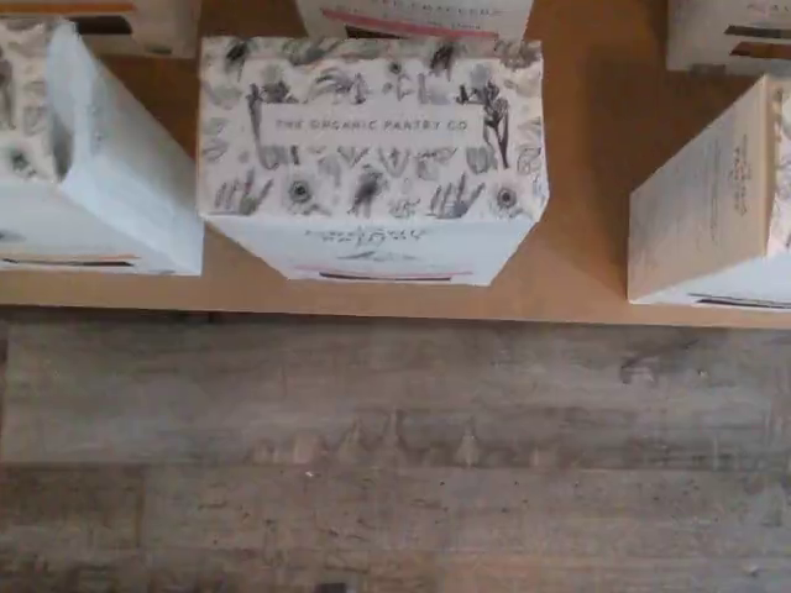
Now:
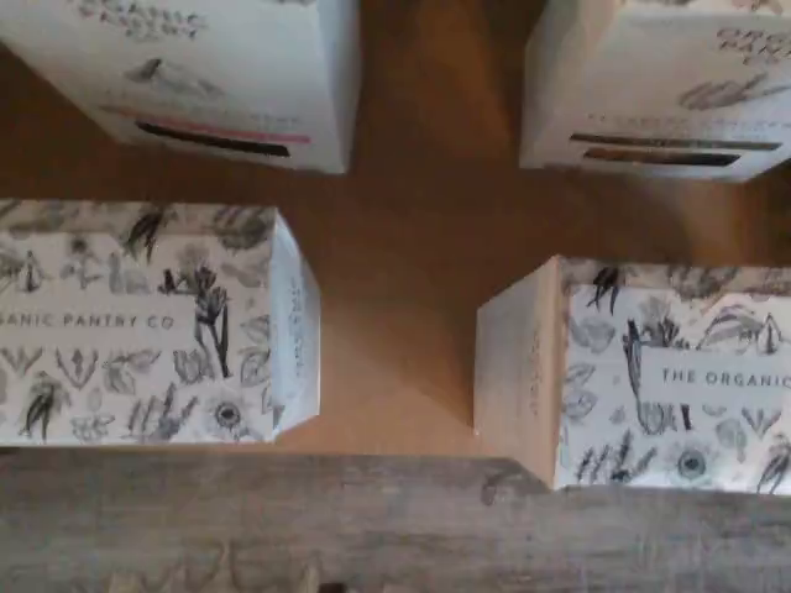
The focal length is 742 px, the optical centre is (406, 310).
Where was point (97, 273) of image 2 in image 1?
[409, 89]
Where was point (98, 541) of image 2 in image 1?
[285, 408]
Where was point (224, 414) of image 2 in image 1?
[503, 197]
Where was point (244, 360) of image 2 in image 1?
[520, 154]
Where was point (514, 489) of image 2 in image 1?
[650, 370]
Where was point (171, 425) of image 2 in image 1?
[463, 205]
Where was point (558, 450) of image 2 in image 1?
[770, 226]
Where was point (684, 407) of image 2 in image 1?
out of view
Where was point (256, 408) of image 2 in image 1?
[528, 193]
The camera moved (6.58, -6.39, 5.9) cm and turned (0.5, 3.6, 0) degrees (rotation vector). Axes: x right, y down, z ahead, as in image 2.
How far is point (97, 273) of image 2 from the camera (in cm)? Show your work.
In image 1: (409, 89)
Lens distortion: small
With the camera's turn undone = (409, 89) rotated by (-0.5, -3.6, 0) degrees = (362, 96)
Shift in x = 362 - 97 = 265 px
Pixels from centre = 362 - 406 = -44 px
Depth = (focal length * move right - pixels from centre * move ahead) / shift = (742 * 6.58 - (-44) * 5.9) / 265 = (4882.36 - (-259.6)) / 265 = 5141.96 / 265 = 19.4 cm
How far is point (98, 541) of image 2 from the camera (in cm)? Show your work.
In image 1: (285, 408)
Lens distortion: small
With the camera's turn undone = (285, 408) rotated by (-0.5, -3.6, 0) degrees = (236, 416)
Shift in x = 236 - 98 = 138 px
Pixels from centre = 236 - 406 = -170 px
Depth = (focal length * move right - pixels from centre * move ahead) / shift = (742 * 6.58 - (-170) * 5.9) / 138 = (4882.36 - (-1003)) / 138 = 5885.36 / 138 = 42.6 cm
